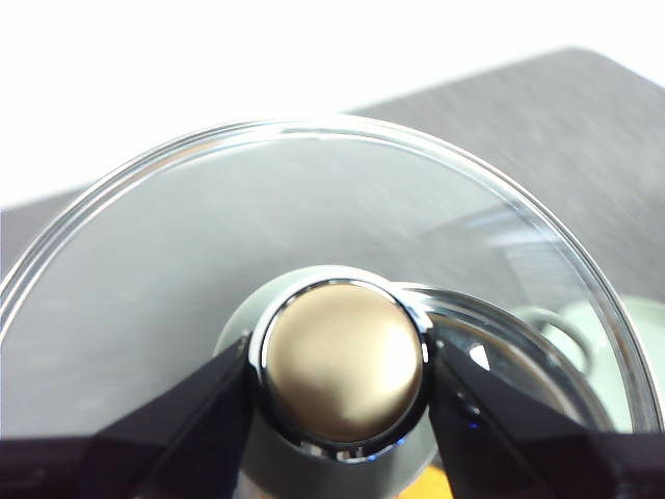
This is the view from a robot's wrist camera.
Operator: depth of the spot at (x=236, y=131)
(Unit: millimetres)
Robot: The spot at (x=236, y=131) has a depth from the camera of 200 mm.
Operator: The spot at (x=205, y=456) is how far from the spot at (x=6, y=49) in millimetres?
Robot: From the spot at (x=6, y=49) to the spot at (x=205, y=456) it is 615 mm.
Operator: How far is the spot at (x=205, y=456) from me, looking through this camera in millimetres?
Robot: From where the picture was taken, the spot at (x=205, y=456) is about 89 mm away.
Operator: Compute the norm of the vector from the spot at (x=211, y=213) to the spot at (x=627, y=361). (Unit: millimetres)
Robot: The actual distance between the spot at (x=211, y=213) and the spot at (x=627, y=361) is close to 549 mm.
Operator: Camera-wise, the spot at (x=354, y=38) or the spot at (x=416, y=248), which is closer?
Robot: Checking the spot at (x=354, y=38) against the spot at (x=416, y=248), the one with less depth is the spot at (x=416, y=248).
